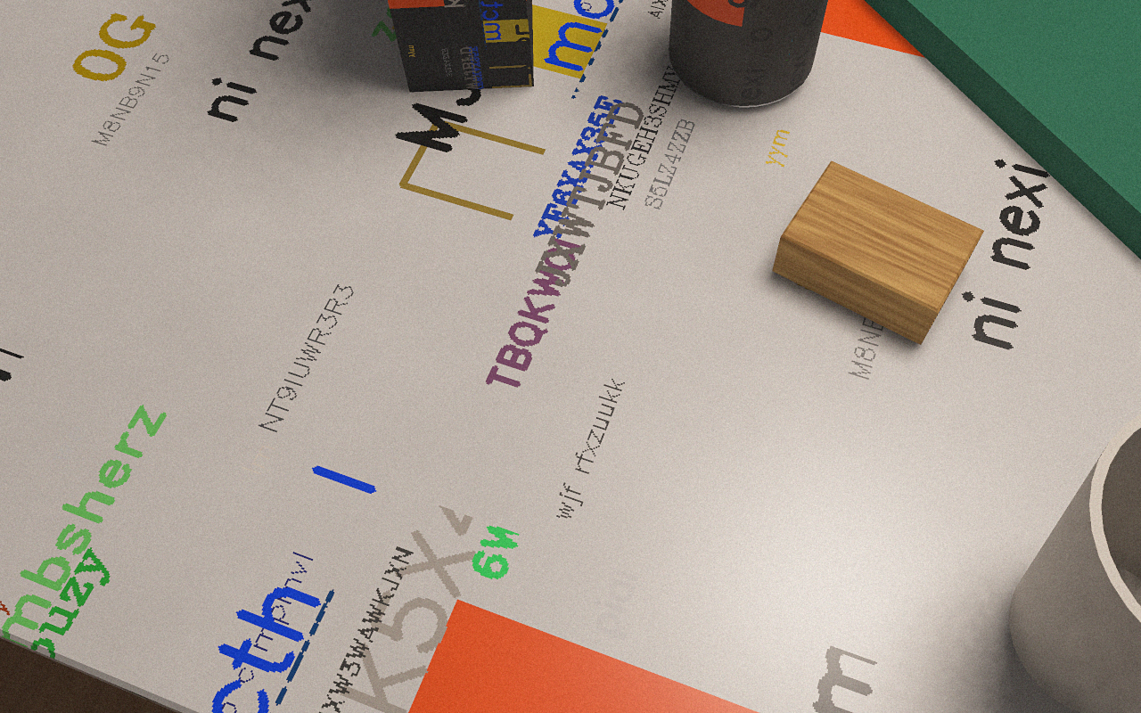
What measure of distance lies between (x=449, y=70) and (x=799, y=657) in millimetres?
288

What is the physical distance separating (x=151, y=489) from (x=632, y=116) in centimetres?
25.5

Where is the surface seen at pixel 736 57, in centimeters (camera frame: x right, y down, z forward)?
(7.0, -12.5, 44.8)

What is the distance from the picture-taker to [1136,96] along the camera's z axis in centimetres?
47.1

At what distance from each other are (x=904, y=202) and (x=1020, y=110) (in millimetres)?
81

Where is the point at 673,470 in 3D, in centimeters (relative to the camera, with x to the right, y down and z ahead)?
(3.8, 4.2, 39.8)

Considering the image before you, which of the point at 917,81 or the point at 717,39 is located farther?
the point at 917,81

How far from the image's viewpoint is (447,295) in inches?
17.22

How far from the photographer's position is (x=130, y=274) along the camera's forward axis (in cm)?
44.7

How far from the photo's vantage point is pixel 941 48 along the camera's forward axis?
47.7cm

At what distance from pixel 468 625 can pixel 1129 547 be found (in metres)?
0.227

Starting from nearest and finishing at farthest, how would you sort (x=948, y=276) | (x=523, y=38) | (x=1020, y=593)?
(x=1020, y=593), (x=948, y=276), (x=523, y=38)

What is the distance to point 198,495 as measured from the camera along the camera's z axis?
399 mm

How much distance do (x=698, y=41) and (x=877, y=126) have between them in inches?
3.53

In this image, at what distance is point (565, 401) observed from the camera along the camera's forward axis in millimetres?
413

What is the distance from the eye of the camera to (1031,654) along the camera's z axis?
34.8cm

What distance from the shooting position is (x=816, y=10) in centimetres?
43.7

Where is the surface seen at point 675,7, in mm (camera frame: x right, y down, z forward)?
(45, -149, 457)

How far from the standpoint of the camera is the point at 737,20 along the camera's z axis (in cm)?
43.0

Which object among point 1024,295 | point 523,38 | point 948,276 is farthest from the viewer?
point 523,38

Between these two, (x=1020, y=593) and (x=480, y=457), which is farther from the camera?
(x=480, y=457)

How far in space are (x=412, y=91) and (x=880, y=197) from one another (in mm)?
214

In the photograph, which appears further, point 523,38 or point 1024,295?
point 523,38
